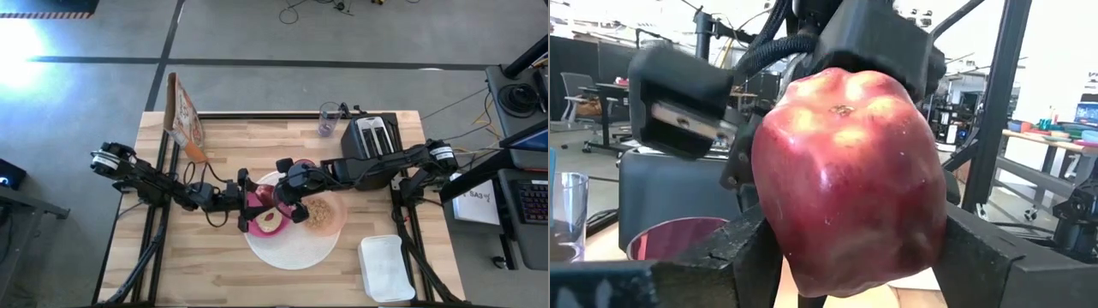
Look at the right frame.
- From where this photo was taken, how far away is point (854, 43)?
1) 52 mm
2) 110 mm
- 2)
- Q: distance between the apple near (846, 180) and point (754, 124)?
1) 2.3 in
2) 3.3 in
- 2)
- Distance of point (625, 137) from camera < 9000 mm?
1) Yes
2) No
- 1)
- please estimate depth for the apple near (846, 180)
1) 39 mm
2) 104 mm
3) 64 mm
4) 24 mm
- 3)
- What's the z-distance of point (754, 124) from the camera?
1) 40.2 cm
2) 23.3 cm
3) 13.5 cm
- 3)
